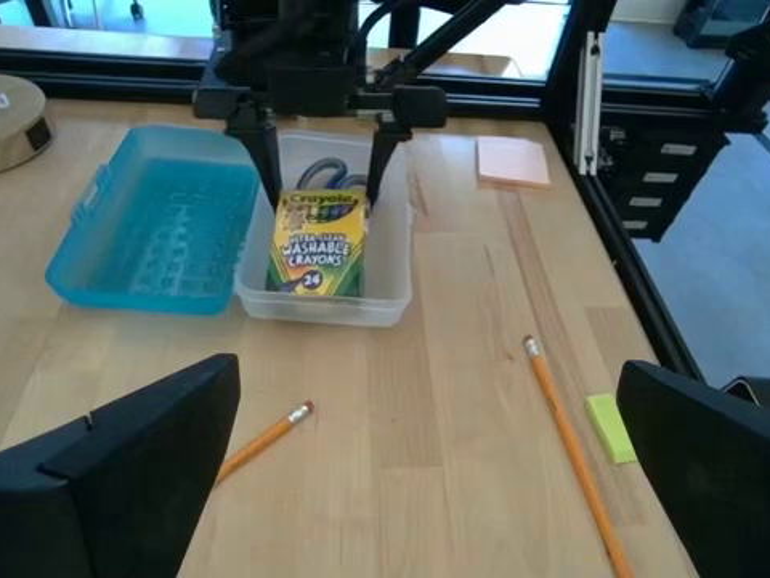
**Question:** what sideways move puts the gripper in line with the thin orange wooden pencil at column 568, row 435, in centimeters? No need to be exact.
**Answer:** 12 centimeters to the right, more or less.

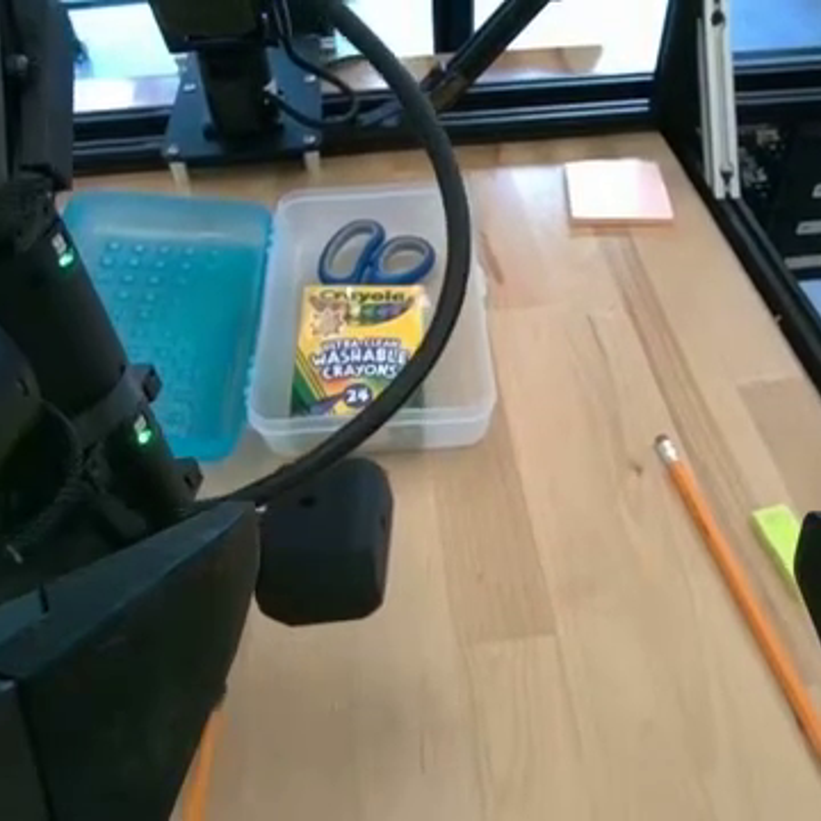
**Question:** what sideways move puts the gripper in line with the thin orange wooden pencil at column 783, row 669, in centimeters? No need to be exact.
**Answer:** 13 centimeters to the right, more or less.

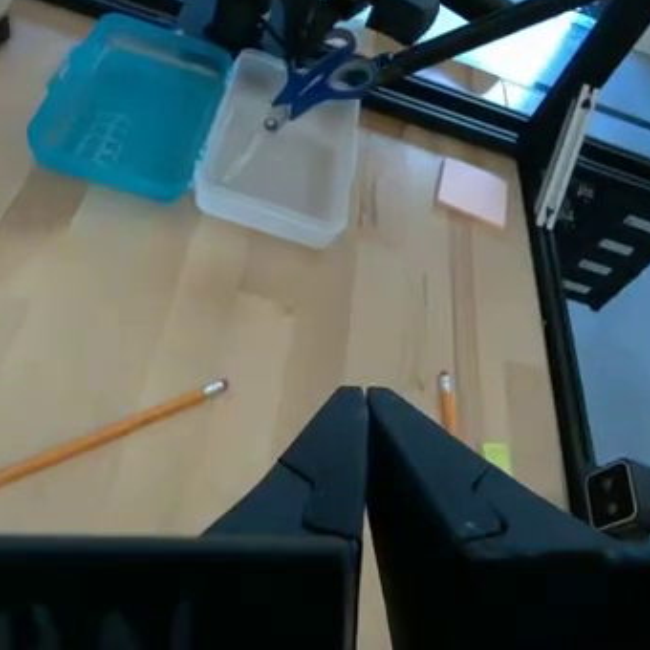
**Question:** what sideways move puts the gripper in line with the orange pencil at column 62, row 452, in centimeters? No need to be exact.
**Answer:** 16 centimeters to the left, more or less.

